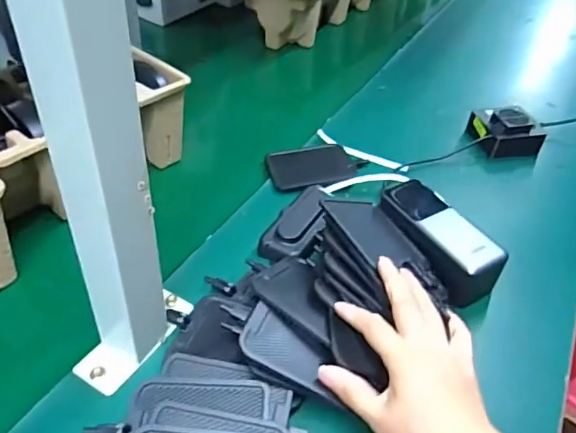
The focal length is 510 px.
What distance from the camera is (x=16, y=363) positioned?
0.467 metres

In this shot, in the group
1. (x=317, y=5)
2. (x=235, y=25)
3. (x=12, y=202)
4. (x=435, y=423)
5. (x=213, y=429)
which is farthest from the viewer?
(x=235, y=25)

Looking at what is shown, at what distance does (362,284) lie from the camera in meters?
0.429

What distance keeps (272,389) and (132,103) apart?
22.6cm

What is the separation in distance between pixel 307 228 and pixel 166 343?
0.173 m

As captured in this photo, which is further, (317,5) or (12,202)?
(317,5)

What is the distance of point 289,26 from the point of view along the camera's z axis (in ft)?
2.729

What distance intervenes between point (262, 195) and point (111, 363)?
245mm

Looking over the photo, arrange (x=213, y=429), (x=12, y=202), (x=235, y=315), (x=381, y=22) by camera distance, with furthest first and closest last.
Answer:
1. (x=381, y=22)
2. (x=12, y=202)
3. (x=235, y=315)
4. (x=213, y=429)

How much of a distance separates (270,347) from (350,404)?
0.071m

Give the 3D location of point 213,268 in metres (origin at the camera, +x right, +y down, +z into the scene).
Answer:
(-0.071, 0.050, 0.491)

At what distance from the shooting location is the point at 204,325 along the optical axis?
42.5cm

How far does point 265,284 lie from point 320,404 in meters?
0.107

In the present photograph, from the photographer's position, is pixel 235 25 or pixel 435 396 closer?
pixel 435 396

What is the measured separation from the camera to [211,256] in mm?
503

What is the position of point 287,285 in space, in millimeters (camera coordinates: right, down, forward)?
(0, 59, 446)

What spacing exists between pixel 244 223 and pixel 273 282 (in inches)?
4.51

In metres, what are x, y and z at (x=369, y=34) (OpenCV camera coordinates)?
(0.182, -0.405, 1.121)

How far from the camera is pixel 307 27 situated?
0.850 metres

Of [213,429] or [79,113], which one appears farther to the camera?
[213,429]

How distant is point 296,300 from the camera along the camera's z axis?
433mm

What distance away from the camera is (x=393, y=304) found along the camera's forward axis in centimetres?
38.9

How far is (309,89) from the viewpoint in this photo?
97.6cm
